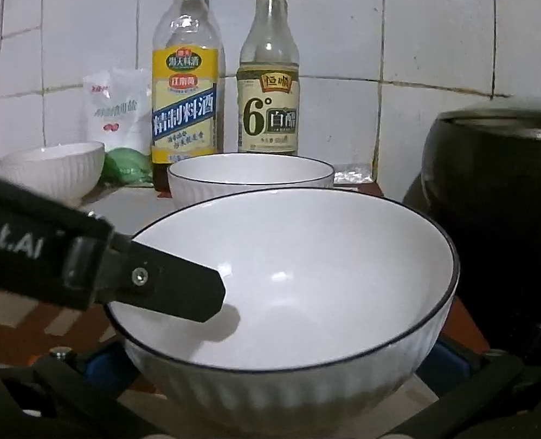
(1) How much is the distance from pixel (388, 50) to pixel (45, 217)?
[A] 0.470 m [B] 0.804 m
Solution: A
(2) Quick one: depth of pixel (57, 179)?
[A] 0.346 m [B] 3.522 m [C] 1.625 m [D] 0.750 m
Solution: A
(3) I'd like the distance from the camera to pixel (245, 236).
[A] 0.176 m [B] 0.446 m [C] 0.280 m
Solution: A
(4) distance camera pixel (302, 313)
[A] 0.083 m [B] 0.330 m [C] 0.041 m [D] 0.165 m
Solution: D
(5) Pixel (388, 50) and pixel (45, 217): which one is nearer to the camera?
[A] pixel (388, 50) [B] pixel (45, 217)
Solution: B
